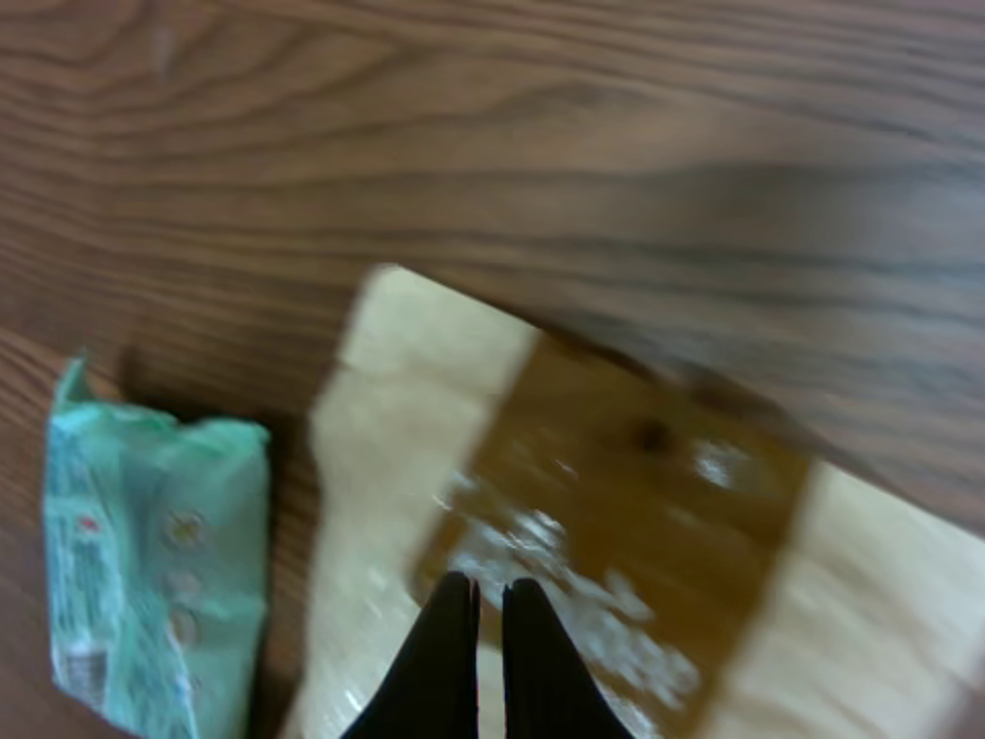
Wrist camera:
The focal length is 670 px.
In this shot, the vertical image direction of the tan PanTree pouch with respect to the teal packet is down.
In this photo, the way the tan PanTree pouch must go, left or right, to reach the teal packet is left.
